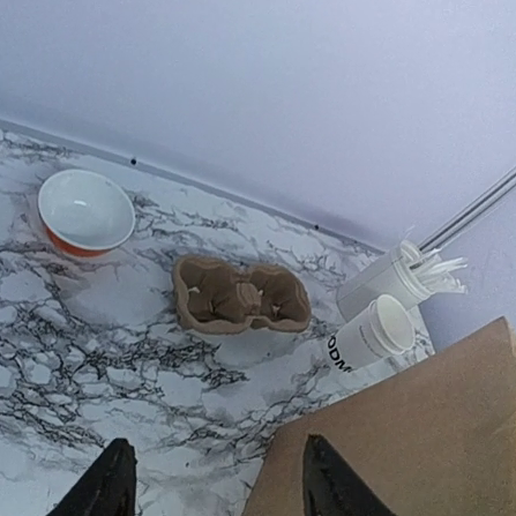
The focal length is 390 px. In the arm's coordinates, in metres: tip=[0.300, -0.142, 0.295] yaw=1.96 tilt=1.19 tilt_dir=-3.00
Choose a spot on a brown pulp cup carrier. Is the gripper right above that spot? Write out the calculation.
Brown pulp cup carrier: pixel (222, 299)
Going straight down, the gripper lands at: (49, 488)
Offset right in the picture ≈ 0.172 m
Offset up in the picture ≈ 0.253 m
Picture right, in the arm's axes = (cos(yaw), sin(yaw)) = (cos(1.96), sin(1.96)) = (-0.379, 0.925)
Picture up, in the arm's axes = (-sin(yaw), cos(yaw)) = (-0.925, -0.379)
Move = offset right × picture right + offset up × picture up = 0.172 × (-0.379, 0.925) + 0.253 × (-0.925, -0.379) = (-0.299, 0.063) m
New position = tip + move = (0.300, -0.142) + (-0.299, 0.063) = (0.001, -0.079) m
Length of the move = √((-0.299)² + 0.063²) = 0.306 m
Lined up (within 0.02 m)? 0.306 ≥ 0.02, so no
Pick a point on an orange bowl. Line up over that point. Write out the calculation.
Orange bowl: pixel (88, 216)
Going straight down, the gripper lands at: (49, 488)
Offset right in the picture ≈ -0.019 m (as if seen from straight overhead; perspective puts the point's pixel right of the landing spot)
Offset up in the picture ≈ 0.308 m
Picture right, in the arm's axes = (cos(yaw), sin(yaw)) = (cos(1.96), sin(1.96)) = (-0.379, 0.925)
Picture up, in the arm's axes = (-sin(yaw), cos(yaw)) = (-0.925, -0.379)
Move = offset right × picture right + offset up × picture up = -0.019 × (-0.379, 0.925) + 0.308 × (-0.925, -0.379) = (-0.278, -0.134) m
New position = tip + move = (0.300, -0.142) + (-0.278, -0.134) = (0.022, -0.276) m
Length of the move = √((-0.278)² + (-0.134)²) = 0.309 m
Lined up already (within 0.02 m)? 0.309 ≥ 0.02, so no
